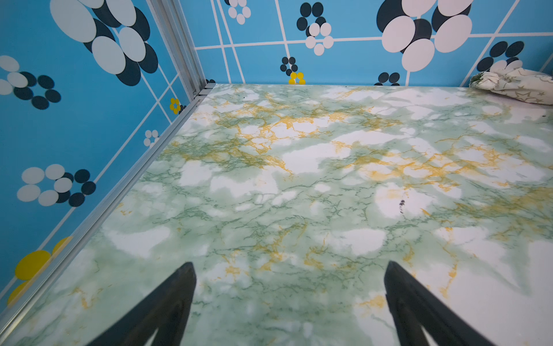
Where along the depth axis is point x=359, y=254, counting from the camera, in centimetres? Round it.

18 centimetres

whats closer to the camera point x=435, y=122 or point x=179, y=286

point x=179, y=286

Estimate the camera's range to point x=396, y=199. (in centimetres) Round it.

21 centimetres

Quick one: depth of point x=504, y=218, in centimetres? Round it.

19 centimetres

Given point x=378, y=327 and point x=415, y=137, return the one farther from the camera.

point x=415, y=137

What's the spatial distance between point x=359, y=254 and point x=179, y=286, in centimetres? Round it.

15 centimetres

